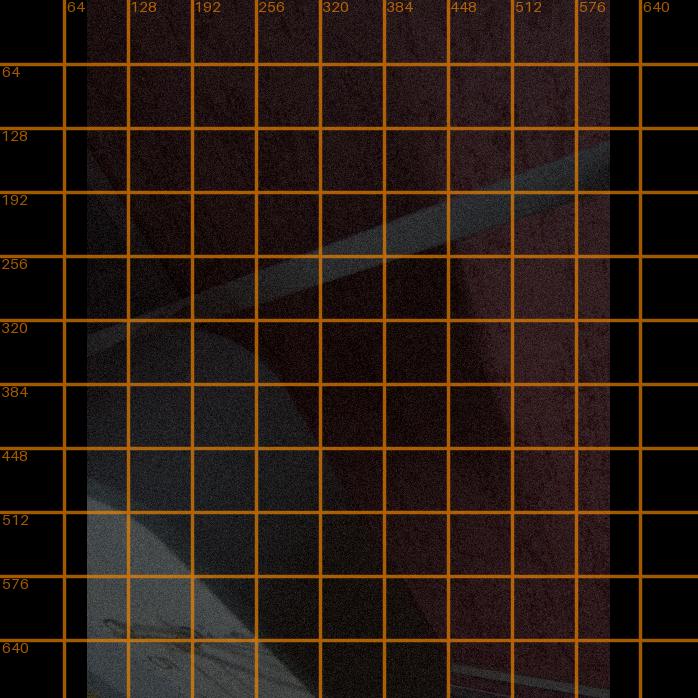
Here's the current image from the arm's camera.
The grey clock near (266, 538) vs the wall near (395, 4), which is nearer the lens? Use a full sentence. For the grey clock near (266, 538) versus the wall near (395, 4), closer to the camera is the grey clock.
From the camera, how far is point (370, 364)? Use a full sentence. From where the picture was taken, point (370, 364) is about 43.9 cm away.
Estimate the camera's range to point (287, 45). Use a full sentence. The distance from the camera to point (287, 45) is 34.3 cm.
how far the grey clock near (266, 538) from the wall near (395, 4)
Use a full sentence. As the crow flies, the grey clock near (266, 538) to the wall near (395, 4) is 31.2 cm.
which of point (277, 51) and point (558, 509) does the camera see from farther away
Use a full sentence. Ranking point (277, 51) and point (558, 509) by depth, the farther comes out as point (558, 509).
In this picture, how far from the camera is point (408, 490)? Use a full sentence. Seen from the camera, point (408, 490) lies at a depth of 50.3 cm.
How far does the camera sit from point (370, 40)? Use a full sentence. The distance from the camera to point (370, 40) is 32.8 cm.
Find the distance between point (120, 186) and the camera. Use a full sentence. The depth of point (120, 186) is 43.3 cm.
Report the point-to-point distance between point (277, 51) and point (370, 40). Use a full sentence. In the real scene, point (277, 51) and point (370, 40) are separated by 5.5 cm, point to point.
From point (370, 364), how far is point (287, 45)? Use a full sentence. A straight line from point (370, 364) to point (287, 45) would be 21.6 cm long.
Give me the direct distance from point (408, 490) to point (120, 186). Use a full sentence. The distance from point (408, 490) to point (120, 186) is 36.6 cm.
